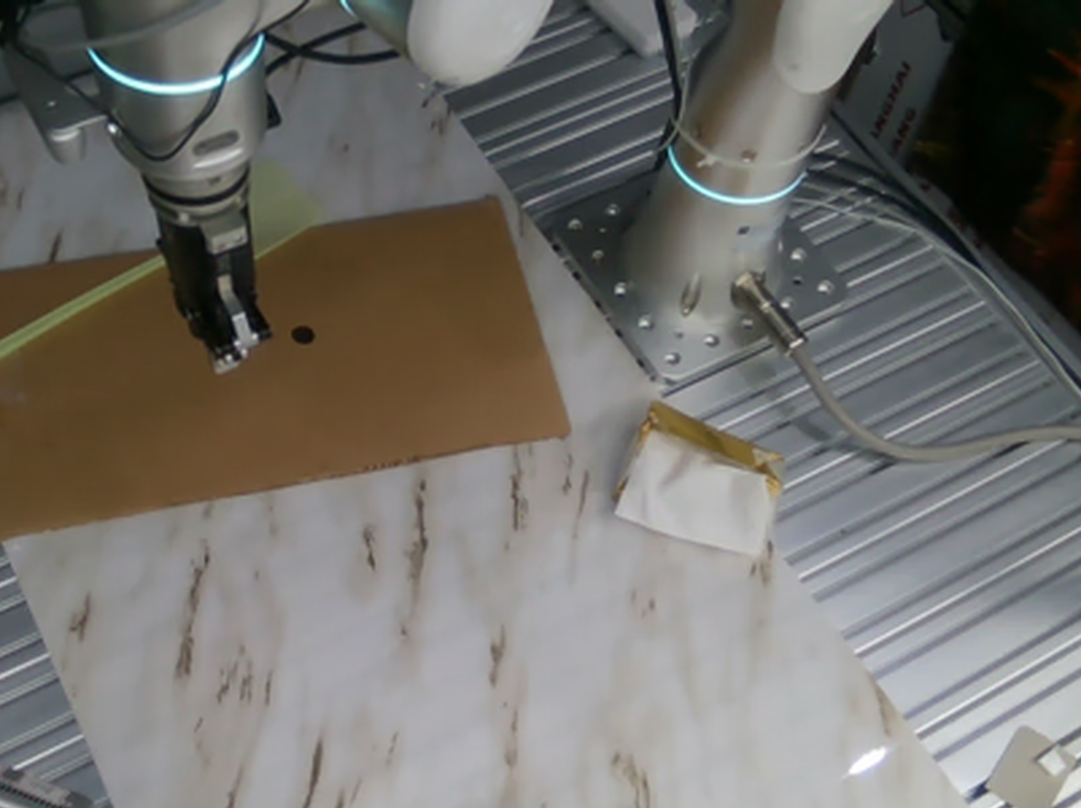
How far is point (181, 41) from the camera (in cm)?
66.3
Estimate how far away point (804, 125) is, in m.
1.02
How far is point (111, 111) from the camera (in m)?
0.73
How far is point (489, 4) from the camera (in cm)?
63.2
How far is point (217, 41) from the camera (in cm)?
67.3
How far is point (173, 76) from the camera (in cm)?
68.2
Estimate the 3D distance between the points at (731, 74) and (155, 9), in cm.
51.9
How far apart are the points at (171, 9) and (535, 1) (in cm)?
19.1
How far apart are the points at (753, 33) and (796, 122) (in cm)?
10.0
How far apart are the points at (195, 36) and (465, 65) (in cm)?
14.5
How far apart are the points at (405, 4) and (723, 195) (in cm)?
52.3
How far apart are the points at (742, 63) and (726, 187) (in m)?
0.13
